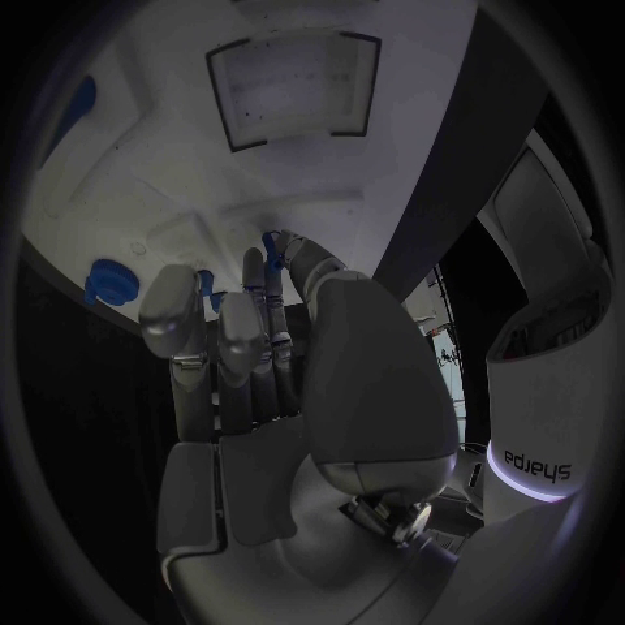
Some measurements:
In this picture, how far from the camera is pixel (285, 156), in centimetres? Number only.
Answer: 9.0
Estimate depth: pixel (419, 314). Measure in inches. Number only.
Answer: 56.1
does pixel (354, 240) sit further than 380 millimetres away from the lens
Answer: No.
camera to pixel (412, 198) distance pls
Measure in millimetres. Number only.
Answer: 127
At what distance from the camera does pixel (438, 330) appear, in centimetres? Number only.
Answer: 234.3
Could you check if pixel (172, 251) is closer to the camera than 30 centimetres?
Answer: Yes.
